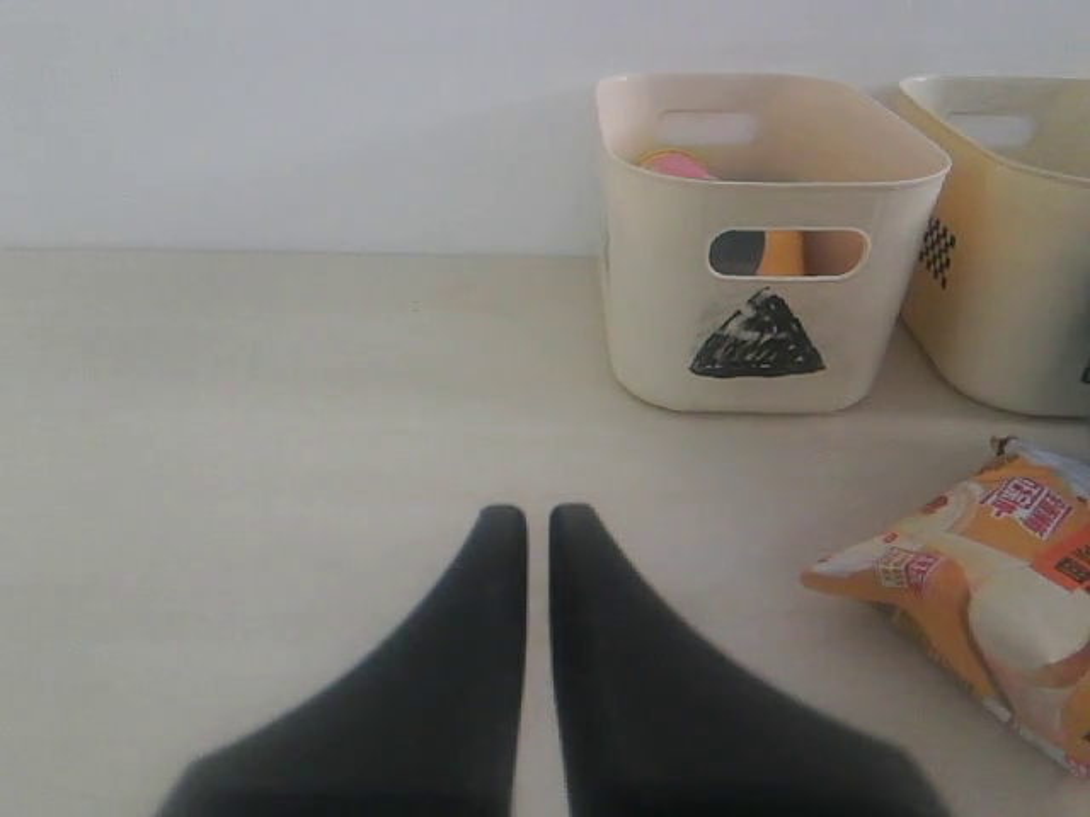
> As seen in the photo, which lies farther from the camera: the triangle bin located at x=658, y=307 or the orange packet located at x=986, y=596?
the triangle bin
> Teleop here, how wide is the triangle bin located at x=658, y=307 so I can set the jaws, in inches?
6.5 inches
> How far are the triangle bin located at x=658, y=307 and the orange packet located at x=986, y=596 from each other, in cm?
21.0 centimeters
